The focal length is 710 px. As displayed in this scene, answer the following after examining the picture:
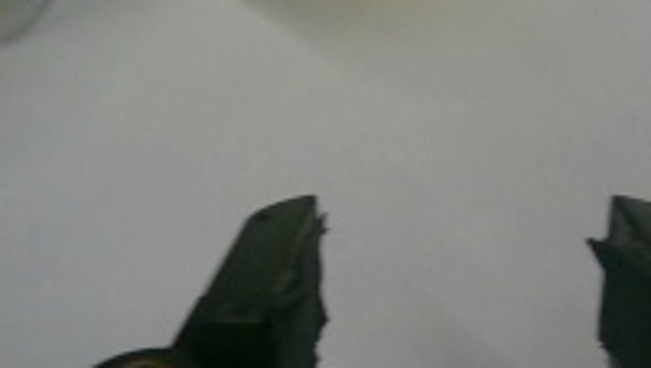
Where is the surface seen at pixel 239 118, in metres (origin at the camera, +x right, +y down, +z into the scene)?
(-0.023, -0.018, 0.200)

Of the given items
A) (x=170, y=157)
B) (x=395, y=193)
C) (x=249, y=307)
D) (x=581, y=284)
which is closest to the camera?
(x=249, y=307)

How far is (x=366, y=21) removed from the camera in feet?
0.682

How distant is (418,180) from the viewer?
0.576 feet

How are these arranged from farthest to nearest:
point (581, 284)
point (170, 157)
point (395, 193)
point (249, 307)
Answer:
point (170, 157) > point (395, 193) > point (581, 284) > point (249, 307)

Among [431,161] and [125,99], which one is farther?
[125,99]

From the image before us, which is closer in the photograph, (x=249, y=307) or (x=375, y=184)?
(x=249, y=307)

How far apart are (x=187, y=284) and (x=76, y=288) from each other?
29 millimetres

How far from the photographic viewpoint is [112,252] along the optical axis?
0.611 ft

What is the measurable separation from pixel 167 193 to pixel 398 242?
0.211 feet

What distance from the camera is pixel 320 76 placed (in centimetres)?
20.1

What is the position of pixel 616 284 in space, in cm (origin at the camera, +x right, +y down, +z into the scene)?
(3.9, 1.3, 9.0)

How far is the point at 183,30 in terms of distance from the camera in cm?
22.2

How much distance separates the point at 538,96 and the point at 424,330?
70 millimetres

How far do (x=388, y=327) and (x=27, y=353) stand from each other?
0.288 feet

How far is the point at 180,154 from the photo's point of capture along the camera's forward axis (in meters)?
0.197

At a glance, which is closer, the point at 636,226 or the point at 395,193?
the point at 636,226

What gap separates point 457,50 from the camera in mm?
194

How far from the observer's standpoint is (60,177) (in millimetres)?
203

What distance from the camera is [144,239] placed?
0.186 meters

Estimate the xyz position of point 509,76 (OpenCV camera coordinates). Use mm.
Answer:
(49, -29, 186)

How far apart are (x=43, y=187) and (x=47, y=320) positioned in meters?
0.040

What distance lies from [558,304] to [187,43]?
0.438 feet
